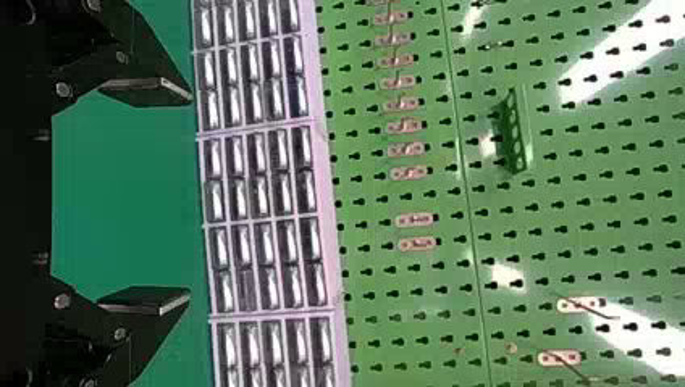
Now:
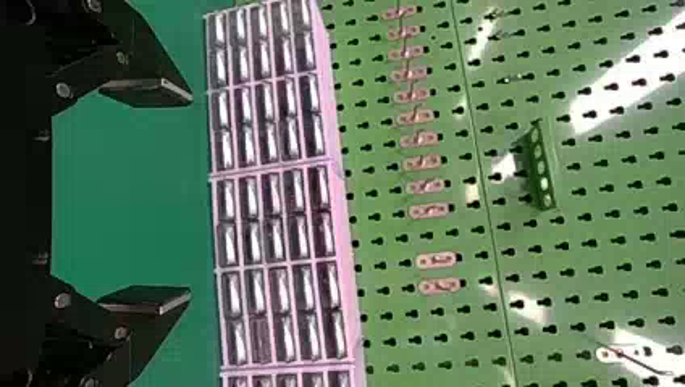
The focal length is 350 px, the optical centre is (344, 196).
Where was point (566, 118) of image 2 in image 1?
[542, 85]
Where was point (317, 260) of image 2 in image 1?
[300, 216]
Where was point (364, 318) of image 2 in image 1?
[345, 273]
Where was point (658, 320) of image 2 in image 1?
[614, 274]
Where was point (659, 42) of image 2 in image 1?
[635, 12]
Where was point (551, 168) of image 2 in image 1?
[524, 134]
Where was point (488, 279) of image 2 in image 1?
[462, 238]
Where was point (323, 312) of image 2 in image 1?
[306, 263]
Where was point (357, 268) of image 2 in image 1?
[340, 227]
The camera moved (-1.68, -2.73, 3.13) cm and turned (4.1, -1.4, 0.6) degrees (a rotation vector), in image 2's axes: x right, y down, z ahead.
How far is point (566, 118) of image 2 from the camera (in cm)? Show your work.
Same point in image 1: (542, 85)
Lens distortion: small
Corrected for the turn = (542, 85) rotated by (-4.1, 1.4, -0.6) degrees = (548, 109)
Shift in x = 548 − 566 = -18 px
Pixels from centre = 548 − 344 = 204 px
Depth = (focal length × move right − pixels from centre × move ahead) ÷ shift = (350 × (-1.68) − 204 × 3.13) ÷ (-18) = (-588 − 638.52) ÷ (-18) = -1226.52 ÷ (-18) = 68.1 cm
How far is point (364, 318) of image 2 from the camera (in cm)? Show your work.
Same point in image 1: (345, 273)
Lens distortion: small
Corrected for the turn = (345, 273) rotated by (-4.1, 1.4, -0.6) degrees = (355, 300)
Shift in y = 300 − 318 = -18 px
Pixels from centre = 300 − 196 = 104 px
Depth = (focal length × move down − pixels from centre × move ahead) ÷ shift = (350 × (-2.73) − 104 × 3.13) ÷ (-18) = (-955.5 − 325.52) ÷ (-18) = -1281.02 ÷ (-18) = 71.2 cm
